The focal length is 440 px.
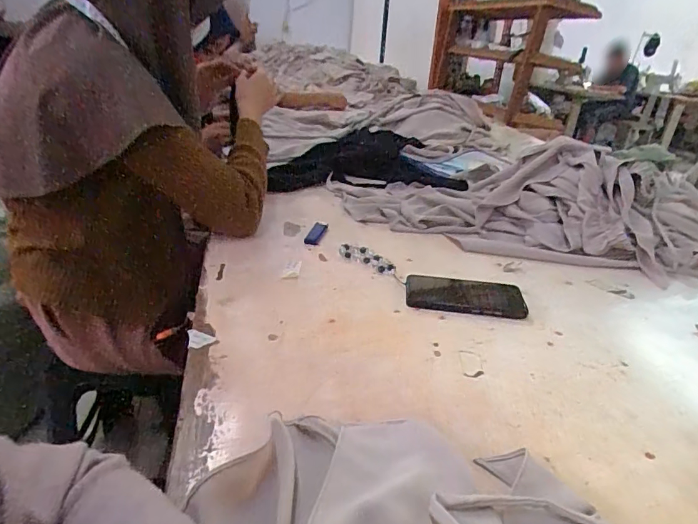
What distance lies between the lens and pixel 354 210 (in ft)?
2.957

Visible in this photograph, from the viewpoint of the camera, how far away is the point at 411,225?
2.698ft

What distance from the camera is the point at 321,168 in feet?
3.665

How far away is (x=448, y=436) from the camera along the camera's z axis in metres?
0.395

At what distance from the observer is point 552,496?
0.329 metres

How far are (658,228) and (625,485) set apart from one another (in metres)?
0.571

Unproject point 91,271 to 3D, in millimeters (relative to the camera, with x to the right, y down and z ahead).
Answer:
(-410, 15, 737)

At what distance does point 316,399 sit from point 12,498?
0.241 meters

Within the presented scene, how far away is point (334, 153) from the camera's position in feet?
3.565

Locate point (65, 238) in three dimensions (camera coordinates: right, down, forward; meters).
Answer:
(-0.434, -0.035, 0.711)

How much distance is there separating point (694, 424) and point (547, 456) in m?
0.182

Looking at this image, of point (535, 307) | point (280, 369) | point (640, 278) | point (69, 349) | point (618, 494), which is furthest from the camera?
point (69, 349)

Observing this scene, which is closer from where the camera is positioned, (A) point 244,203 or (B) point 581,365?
(B) point 581,365

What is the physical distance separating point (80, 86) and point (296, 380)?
525 mm

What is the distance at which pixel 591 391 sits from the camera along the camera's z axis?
463 mm

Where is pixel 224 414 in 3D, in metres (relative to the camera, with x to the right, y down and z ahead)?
(-0.114, 0.140, 0.417)

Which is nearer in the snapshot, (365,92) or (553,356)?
(553,356)

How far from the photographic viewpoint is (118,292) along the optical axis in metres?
0.751

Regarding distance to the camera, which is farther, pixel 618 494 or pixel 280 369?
pixel 280 369

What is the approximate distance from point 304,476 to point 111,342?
0.568 m

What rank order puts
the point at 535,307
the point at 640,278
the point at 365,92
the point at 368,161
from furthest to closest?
the point at 365,92, the point at 368,161, the point at 640,278, the point at 535,307

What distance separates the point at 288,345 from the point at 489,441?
0.781 feet

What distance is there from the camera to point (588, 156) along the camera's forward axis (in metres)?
0.832
